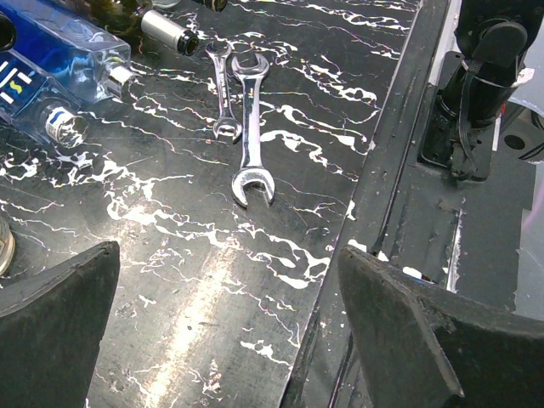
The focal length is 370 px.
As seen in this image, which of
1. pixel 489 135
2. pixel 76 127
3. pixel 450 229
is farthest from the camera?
pixel 489 135

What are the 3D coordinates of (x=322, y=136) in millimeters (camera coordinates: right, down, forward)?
(55, -75, 419)

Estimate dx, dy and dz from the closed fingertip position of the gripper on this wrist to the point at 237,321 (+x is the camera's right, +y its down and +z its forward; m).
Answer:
(-0.011, 0.079, 0.155)

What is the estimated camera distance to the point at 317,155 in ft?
1.33

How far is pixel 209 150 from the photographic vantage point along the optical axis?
39.4cm

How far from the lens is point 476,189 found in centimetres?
39.8

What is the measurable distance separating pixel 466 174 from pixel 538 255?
0.10 metres

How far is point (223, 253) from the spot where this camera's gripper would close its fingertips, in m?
0.19

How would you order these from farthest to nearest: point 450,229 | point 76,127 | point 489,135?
point 489,135 → point 450,229 → point 76,127

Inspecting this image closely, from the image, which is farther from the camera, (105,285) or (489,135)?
(489,135)

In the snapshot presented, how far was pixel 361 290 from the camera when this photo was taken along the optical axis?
0.13 m

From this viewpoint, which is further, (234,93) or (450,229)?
(234,93)

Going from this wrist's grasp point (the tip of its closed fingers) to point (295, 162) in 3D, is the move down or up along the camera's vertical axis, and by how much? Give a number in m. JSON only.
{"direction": "up", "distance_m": 0.063}

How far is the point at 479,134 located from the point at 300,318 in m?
0.30

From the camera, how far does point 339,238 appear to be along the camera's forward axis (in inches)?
14.16

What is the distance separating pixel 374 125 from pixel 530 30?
0.15 metres

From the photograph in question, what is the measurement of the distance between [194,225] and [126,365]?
0.436 feet

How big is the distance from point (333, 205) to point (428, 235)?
0.09 m

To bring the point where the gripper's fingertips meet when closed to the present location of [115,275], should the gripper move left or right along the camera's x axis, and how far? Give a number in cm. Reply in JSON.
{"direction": "left", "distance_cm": 4.5}

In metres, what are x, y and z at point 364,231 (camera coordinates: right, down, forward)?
(0.088, 0.027, 0.366)

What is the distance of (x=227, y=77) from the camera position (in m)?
0.45

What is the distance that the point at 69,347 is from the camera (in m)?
0.10

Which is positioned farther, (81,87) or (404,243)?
(81,87)

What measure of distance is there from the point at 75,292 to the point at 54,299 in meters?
0.01

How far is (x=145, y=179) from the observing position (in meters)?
0.37

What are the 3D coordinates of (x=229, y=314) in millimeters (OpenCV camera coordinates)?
(-36, 92, 305)

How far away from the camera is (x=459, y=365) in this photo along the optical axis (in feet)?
0.24
